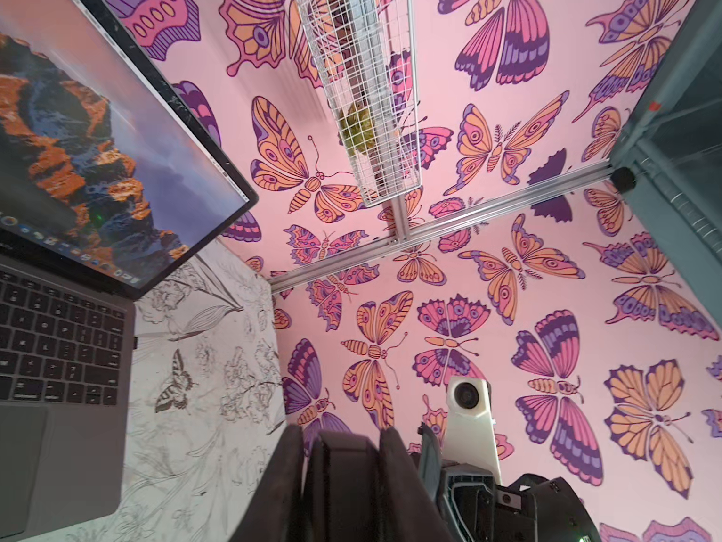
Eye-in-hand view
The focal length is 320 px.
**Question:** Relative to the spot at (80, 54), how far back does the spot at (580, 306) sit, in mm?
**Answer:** ~522 millimetres

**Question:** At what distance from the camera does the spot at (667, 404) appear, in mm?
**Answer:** ~638 millimetres

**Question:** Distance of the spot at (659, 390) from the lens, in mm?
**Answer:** ~649 millimetres

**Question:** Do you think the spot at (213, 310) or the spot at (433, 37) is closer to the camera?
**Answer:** The spot at (433, 37)

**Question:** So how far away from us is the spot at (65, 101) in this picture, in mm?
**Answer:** ~228 millimetres

